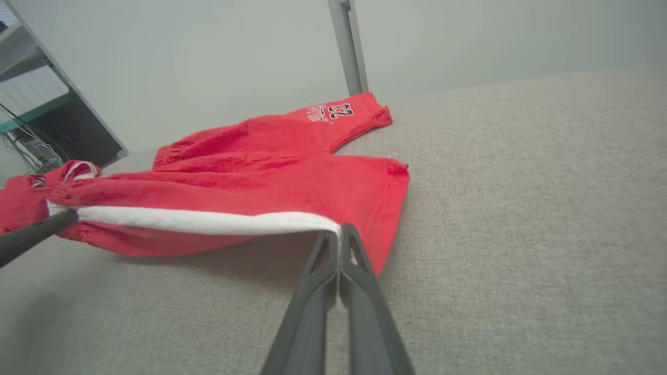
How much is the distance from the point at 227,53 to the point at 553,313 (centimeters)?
87.7 centimeters
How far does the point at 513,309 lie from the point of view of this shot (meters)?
0.132 meters
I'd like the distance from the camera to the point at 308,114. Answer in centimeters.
34.2 centimeters
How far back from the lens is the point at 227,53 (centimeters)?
72.1 centimeters
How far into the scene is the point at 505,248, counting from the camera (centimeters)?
15.6 centimeters
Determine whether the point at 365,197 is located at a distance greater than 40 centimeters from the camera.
no
